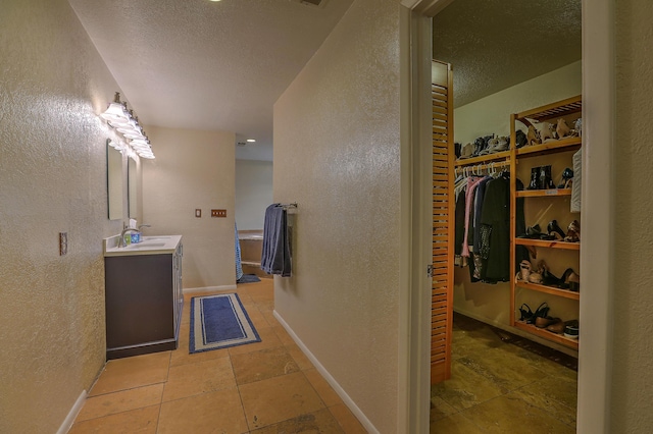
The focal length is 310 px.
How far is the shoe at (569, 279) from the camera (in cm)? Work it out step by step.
Opposite edges: (569, 267), (570, 290)
Physical size parallel to the image plane ~ 17.9 cm
Apparent size = sqrt((570 - 569)**2 + (290 - 267)**2) = 23 px
Depth = focal length * physical size / apparent size = 310 * 17.9 / 23 = 241.3 cm
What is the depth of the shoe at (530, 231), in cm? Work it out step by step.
Opposite edges: (516, 236), (541, 232)
Physical size parallel to the image plane ~ 22.2 cm
Apparent size = sqrt((541 - 516)**2 + (236 - 232)**2) = 25 px
Depth = focal length * physical size / apparent size = 310 * 22.2 / 25 = 275.3 cm
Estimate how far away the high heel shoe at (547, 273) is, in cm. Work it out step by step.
Opposite edges: (539, 262), (559, 285)
Physical size parallel to the image plane ~ 26.0 cm
Apparent size = sqrt((559 - 539)**2 + (285 - 262)**2) = 30 px
Depth = focal length * physical size / apparent size = 310 * 26.0 / 30 = 268.7 cm
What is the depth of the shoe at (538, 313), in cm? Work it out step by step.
Opposite edges: (544, 302), (544, 323)
Physical size parallel to the image plane ~ 18.0 cm
Apparent size = 323 - 302 = 21 px
Depth = focal length * physical size / apparent size = 310 * 18.0 / 21 = 265.7 cm
